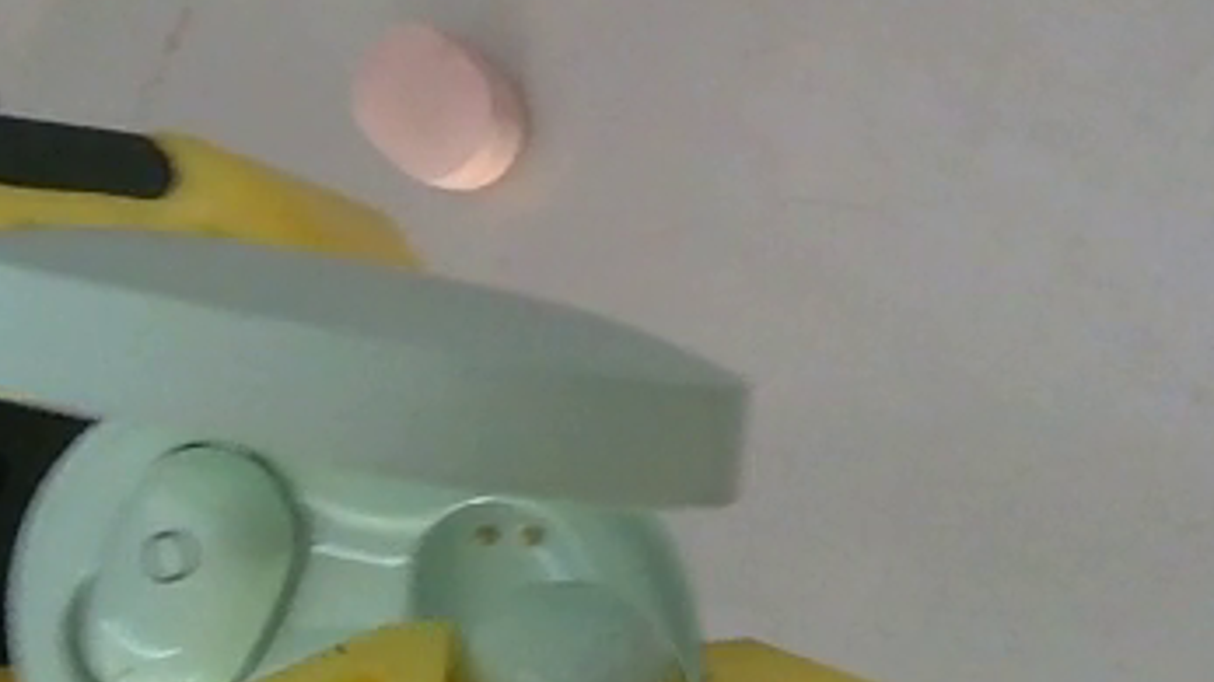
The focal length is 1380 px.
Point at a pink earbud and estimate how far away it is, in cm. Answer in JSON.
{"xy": [439, 106], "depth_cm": 41.5}
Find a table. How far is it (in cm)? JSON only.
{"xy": [1026, 68], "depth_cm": 34.8}
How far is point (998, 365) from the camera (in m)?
0.338
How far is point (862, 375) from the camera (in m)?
0.356
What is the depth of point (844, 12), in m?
0.377
